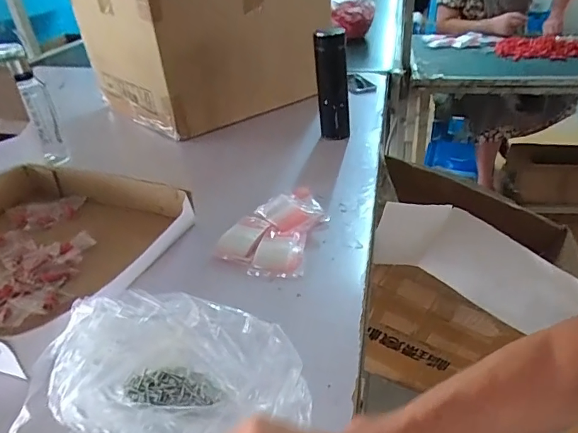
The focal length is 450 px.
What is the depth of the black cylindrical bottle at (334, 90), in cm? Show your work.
Endpoints: (328, 28), (335, 140)
Actual size ≈ 23.6 cm
Size in pixels = √((335 − 328)² + (140 − 28)²) = 112 px
Depth = focal length × actual size ÷ size in pixels = 450 × 23.6 ÷ 112 = 94.8 cm
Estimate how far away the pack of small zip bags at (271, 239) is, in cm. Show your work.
Endpoints: (302, 188), (257, 274)
Actual size ≈ 15.2 cm
Size in pixels = √((302 − 257)² + (274 − 188)²) = 97 px
Depth = focal length × actual size ÷ size in pixels = 450 × 15.2 ÷ 97 = 70.5 cm
